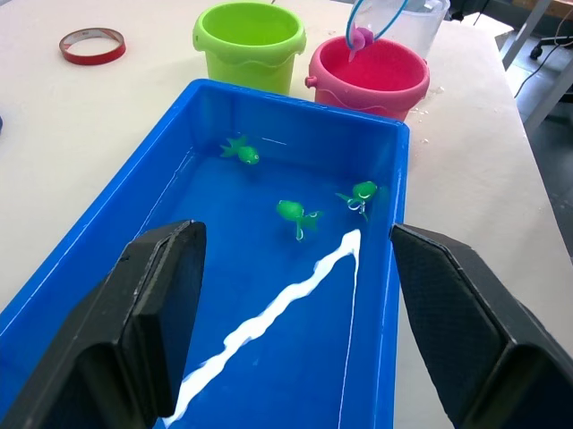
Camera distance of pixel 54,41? 50.1 cm
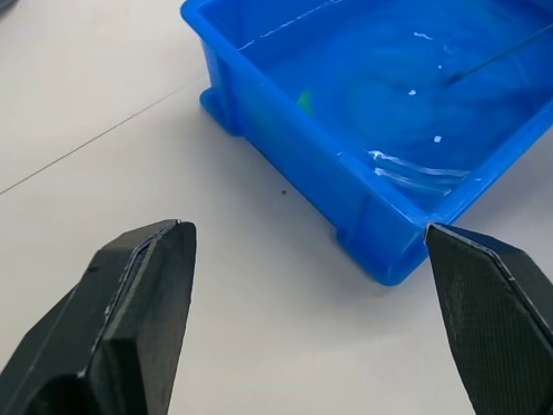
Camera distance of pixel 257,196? 27.1 cm
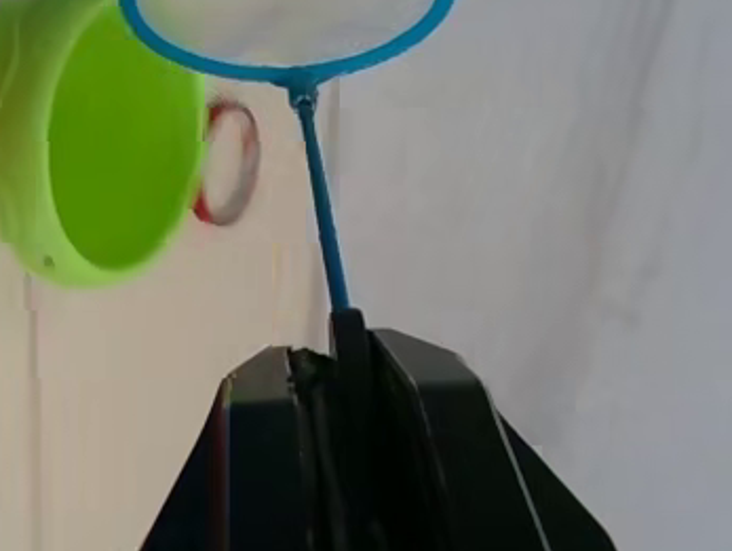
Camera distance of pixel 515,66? 66.3 cm
